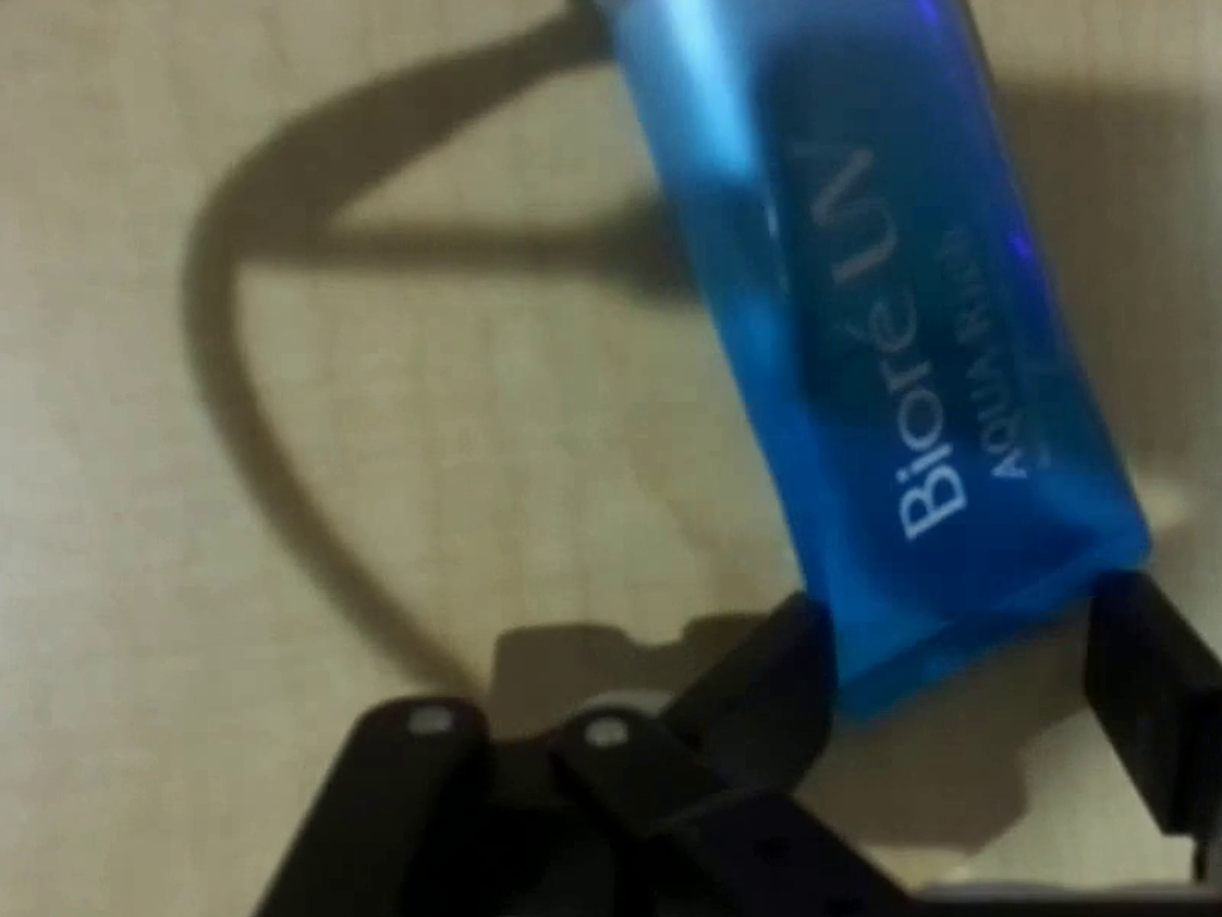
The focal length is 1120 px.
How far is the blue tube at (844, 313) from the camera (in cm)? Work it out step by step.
Actual size ~ 4.1 cm
Endpoints: (726, 354), (1035, 247)
Size in pixels = sqrt((1035 - 726)**2 + (354 - 247)**2) = 327 px
Depth = focal length * actual size / size in pixels = 1120 * 4.1 / 327 = 14.0 cm
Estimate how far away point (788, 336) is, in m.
0.137
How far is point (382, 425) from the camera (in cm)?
14.4
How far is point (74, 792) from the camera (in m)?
0.140
